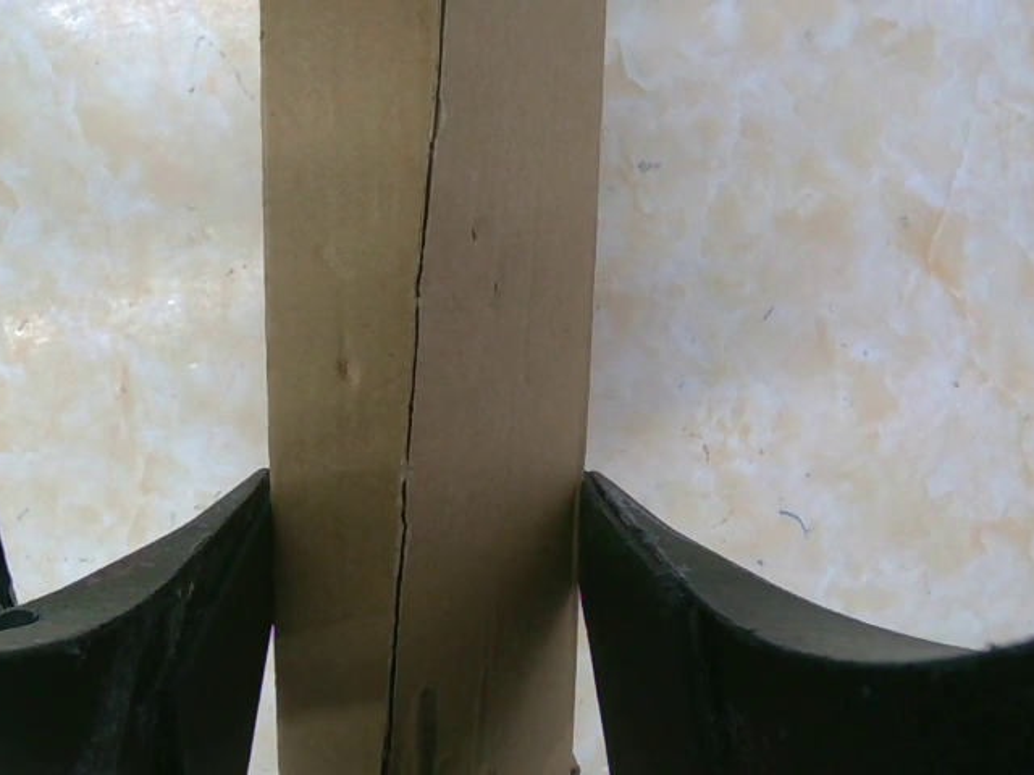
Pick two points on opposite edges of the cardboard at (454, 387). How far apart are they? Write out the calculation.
Actual size ≈ 5.9 cm
Endpoints: (269, 387), (587, 387)
Size in pixels = 587 − 269 = 318 px
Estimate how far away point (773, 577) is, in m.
0.348
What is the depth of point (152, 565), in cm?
9.4
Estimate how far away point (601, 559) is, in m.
0.124
